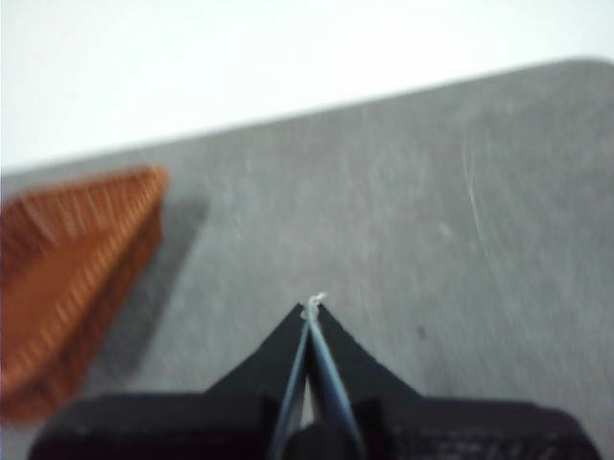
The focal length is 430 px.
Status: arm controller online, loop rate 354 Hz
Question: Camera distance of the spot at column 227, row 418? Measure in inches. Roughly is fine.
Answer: 2 in

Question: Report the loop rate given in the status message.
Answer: The loop rate is 354 Hz.

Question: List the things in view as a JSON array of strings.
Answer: ["orange-brown basket", "grey surface", "dark gripper", "white background"]

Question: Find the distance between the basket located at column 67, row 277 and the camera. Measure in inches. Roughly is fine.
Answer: 17 in

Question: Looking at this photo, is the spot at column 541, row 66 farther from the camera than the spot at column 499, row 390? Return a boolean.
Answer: true

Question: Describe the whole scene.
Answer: A dark gripper reaches in from the bottom edge over a mostly bare grey surface. An orange-brown basket sits at the left, partly cut off by the frame. The background beyond the surface is bright white, and the image is somewhat blurry.

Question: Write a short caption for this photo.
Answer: A blurry wrist-camera view shows a gripper over a grey surface with an orange-brown basket at the left.

